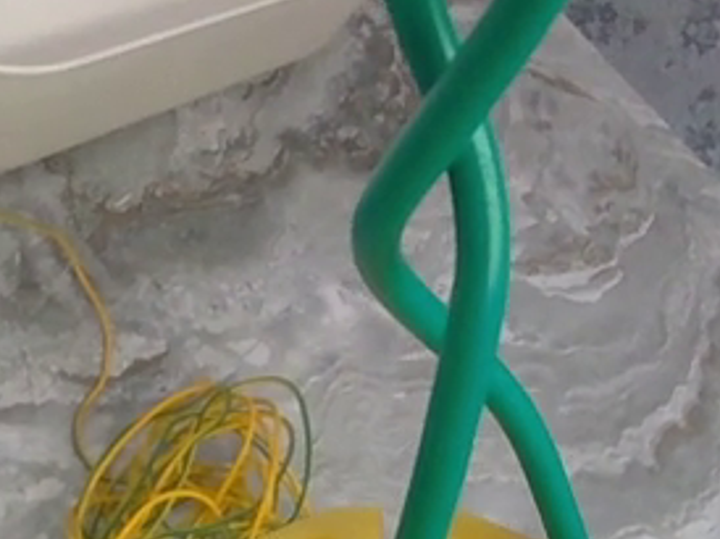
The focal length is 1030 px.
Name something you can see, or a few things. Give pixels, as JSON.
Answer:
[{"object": "green cable", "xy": [479, 240]}]

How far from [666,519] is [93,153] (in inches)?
11.09

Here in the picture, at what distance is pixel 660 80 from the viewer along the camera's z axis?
67.0cm

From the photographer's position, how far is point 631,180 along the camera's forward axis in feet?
1.828

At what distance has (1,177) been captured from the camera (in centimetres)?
37.5

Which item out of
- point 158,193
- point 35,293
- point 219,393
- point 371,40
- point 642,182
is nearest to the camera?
point 219,393

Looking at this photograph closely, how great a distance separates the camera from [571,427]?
446 mm

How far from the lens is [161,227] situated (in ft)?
1.303

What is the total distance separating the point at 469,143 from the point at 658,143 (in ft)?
1.807

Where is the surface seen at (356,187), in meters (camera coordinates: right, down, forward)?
(-0.002, -0.037, 0.456)

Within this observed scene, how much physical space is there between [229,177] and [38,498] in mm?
154

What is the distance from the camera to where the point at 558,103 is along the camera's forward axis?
1.841 ft

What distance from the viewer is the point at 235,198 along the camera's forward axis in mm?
422

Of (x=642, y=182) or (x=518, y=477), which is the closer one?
(x=518, y=477)

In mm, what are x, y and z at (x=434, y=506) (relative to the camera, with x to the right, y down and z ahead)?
(5, 16, 72)

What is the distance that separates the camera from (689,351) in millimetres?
509

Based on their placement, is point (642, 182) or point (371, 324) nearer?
point (371, 324)

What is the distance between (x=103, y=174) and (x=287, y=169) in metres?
0.082
